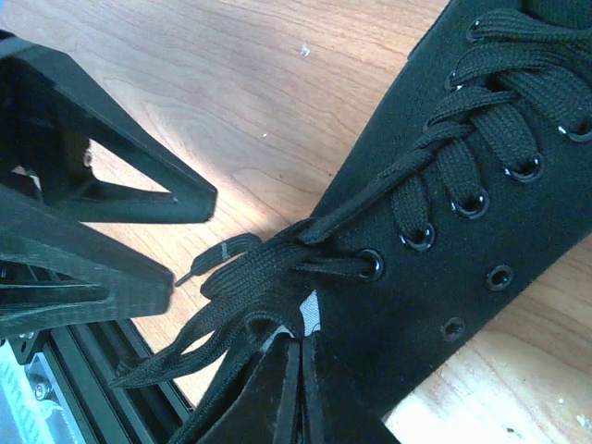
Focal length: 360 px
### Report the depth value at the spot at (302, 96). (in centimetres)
19.3 cm

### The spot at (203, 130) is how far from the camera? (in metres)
0.230 m

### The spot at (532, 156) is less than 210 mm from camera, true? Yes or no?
Yes

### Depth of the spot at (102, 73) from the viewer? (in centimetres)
30.1 cm

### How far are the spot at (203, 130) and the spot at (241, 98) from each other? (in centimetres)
3.4 cm

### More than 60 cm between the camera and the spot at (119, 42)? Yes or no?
No

